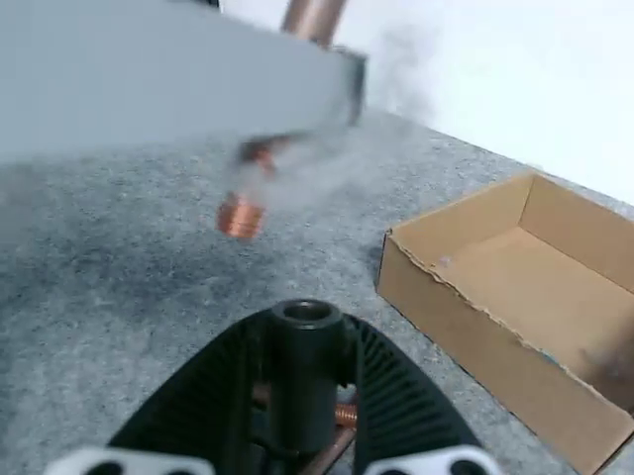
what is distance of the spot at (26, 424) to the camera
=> 20.7 cm
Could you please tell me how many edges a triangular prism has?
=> Nine edges
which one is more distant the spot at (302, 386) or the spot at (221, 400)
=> The spot at (302, 386)
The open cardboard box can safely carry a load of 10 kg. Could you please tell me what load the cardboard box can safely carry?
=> The cardboard box can safely carry 10 kg.
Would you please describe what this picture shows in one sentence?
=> A wrist or gripper camera looks over a dark gripper at a speckled grey surface with an open cardboard box on the right, some copper-coloured threaded parts, and a blurry grey shape across the upper left.
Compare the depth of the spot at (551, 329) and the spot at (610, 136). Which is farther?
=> The spot at (610, 136)
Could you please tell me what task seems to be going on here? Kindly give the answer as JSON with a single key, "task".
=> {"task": "handling copper-coloured threaded parts near an open cardboard box"}
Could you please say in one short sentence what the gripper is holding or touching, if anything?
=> It appears to be at some copper-coloured parts, at least one of them threaded, though the dark gripper partly hides them.
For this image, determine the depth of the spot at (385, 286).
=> 29.2 cm
